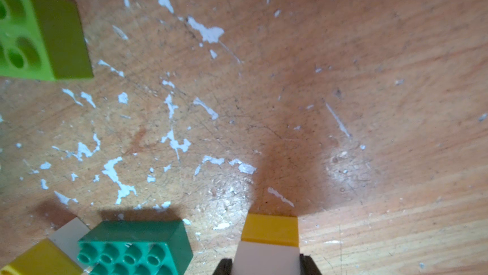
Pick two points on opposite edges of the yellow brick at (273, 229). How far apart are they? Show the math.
Actual size: about 3.1 cm
Edge pixels: (244, 226), (298, 232)
Size in the image = sqrt((298 - 244)^2 + (232 - 226)^2) = 54 px
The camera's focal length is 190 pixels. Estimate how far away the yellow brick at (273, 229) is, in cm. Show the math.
Depth = focal length * actual size / size in the image = 190 * 3.1 / 54 = 10.9 cm
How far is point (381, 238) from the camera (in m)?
0.115
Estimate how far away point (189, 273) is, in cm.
14.8
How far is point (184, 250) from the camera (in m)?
0.130
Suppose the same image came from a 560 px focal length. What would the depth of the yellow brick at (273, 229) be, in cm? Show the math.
Depth = focal length * actual size / size in the image = 560 * 3.1 / 54 = 32.1 cm
